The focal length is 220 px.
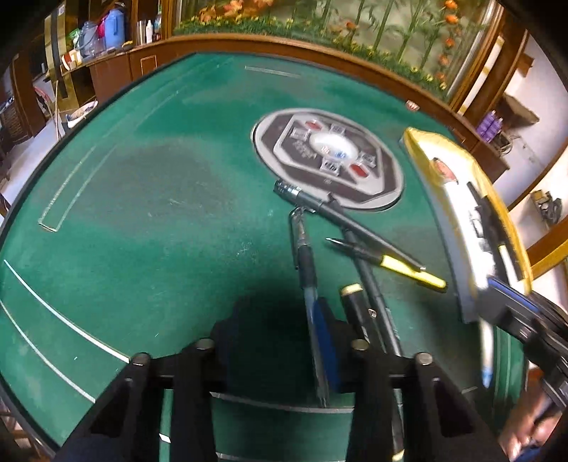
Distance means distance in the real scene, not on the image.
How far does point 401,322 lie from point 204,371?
0.152m

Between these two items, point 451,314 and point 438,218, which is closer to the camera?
point 451,314

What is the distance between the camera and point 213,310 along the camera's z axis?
13.2 cm

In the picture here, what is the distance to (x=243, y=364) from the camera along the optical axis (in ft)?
0.390

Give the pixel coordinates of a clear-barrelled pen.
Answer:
(305,270)

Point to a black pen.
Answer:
[359,227]

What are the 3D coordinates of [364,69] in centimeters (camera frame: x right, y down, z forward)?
(44.4, -93.8, 81.3)

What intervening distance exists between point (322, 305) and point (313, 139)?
0.205 meters

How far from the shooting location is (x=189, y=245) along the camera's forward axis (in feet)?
0.493

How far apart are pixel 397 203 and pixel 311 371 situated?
0.191 meters

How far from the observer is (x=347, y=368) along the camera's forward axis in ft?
0.223

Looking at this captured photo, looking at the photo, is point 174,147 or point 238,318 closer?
point 238,318

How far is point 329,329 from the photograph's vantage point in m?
0.090

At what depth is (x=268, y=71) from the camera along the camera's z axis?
1.188 ft

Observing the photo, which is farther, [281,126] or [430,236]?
[281,126]

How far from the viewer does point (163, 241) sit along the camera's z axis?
14.8cm

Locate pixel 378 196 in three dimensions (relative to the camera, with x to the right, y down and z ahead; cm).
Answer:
(10.4, -5.2, 21.1)

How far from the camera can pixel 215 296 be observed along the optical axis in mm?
136

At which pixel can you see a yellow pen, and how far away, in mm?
(412, 272), 162 mm

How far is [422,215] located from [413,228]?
3.3 cm
